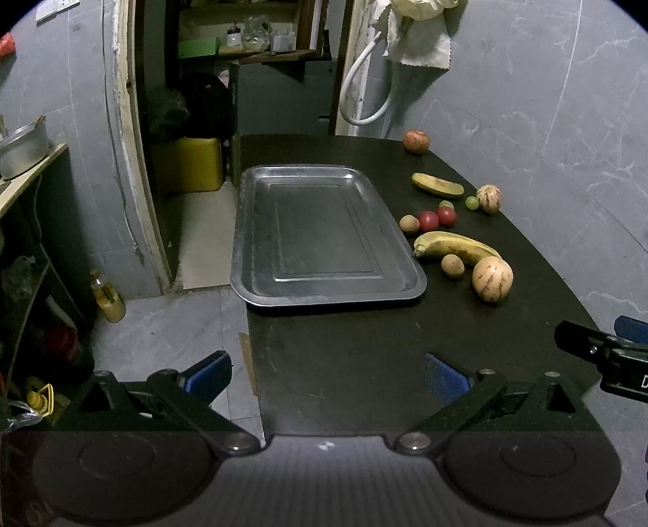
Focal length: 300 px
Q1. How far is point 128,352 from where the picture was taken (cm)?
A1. ~100.2 centimetres

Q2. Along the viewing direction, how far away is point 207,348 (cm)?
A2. ~108.3 centimetres

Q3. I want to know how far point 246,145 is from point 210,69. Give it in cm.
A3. ~172.9 centimetres

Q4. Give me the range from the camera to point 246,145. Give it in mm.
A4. ~587 millimetres

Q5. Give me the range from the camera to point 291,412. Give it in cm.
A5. ~21.8 centimetres

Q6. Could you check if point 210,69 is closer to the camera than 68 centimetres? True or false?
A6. False

